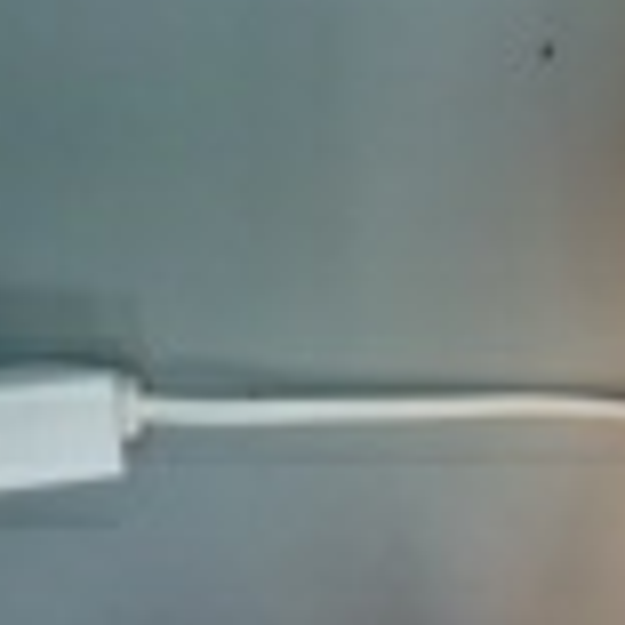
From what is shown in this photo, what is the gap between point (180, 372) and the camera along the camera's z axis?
34.1cm

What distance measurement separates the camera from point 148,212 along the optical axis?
327 millimetres

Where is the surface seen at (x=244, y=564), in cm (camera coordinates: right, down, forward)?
(-2.1, 7.6, 36.4)

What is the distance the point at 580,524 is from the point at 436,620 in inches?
2.11

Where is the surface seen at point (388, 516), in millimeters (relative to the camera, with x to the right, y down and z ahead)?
(23, 61, 358)

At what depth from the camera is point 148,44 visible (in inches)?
12.26

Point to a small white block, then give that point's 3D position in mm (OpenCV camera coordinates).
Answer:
(28, 428), at (-75, 31, 322)

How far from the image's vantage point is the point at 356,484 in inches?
13.95

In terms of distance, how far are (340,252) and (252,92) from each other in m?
0.049

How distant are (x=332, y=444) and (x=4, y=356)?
96 millimetres

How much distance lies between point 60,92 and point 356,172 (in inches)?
3.13

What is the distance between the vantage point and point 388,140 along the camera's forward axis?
320 mm

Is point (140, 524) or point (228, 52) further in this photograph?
point (140, 524)

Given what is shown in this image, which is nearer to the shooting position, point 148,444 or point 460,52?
point 460,52

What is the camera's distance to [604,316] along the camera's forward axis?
1.102 feet

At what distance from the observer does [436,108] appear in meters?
0.317

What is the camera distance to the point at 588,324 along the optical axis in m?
0.337

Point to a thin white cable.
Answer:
(444, 412)
